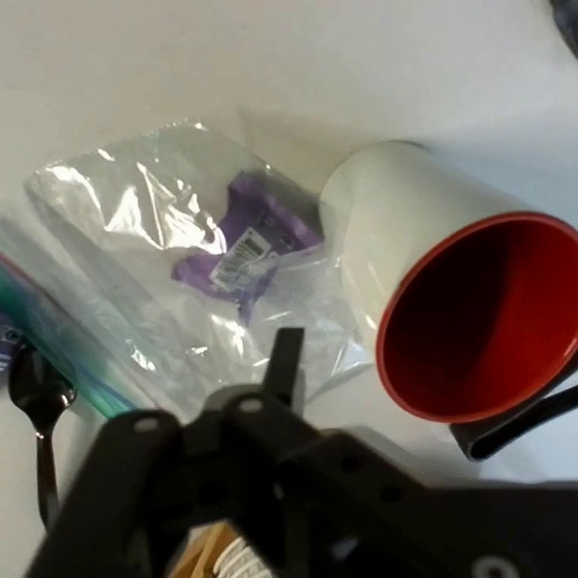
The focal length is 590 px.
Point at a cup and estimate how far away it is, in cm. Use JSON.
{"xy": [478, 322], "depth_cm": 25.4}
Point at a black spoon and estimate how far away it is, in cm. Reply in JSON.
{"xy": [42, 394], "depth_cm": 28.4}
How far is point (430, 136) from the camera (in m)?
0.283
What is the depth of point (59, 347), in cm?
27.8
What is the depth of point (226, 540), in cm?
33.3
